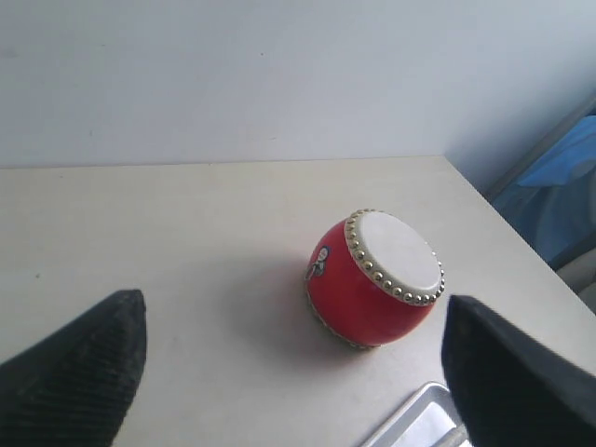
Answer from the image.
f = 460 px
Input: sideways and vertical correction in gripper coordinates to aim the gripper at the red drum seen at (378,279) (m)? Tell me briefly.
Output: It's 0.076 m to the right and 0.149 m down.
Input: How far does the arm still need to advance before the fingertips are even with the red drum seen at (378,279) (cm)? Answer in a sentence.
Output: In the gripper's forward direction, the gap from the tips to the red drum seen at (378,279) measures 28.1 cm.
